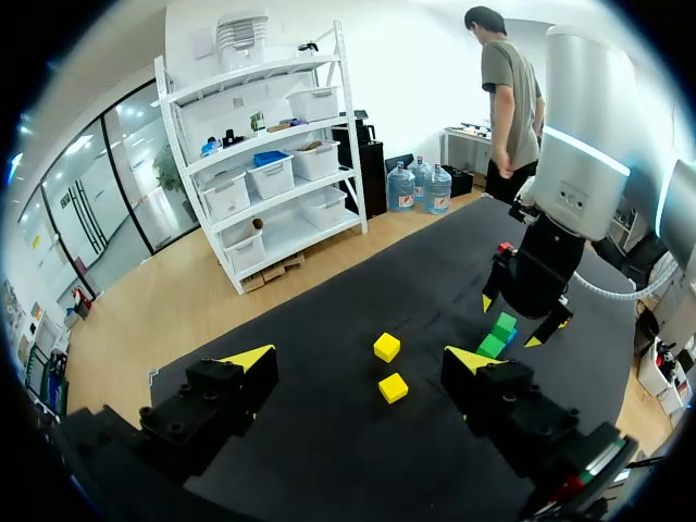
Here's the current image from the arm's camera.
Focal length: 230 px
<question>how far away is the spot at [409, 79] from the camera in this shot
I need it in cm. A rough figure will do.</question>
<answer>around 173 cm</answer>
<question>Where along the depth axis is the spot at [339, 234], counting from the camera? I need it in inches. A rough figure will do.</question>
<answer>around 75 in</answer>
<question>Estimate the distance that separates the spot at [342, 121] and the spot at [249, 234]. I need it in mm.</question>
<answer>around 965 mm</answer>
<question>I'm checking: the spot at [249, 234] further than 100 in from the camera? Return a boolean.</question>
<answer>false</answer>
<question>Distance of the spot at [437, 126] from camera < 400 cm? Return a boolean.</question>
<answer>true</answer>
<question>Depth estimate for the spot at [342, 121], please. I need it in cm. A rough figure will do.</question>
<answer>around 127 cm</answer>
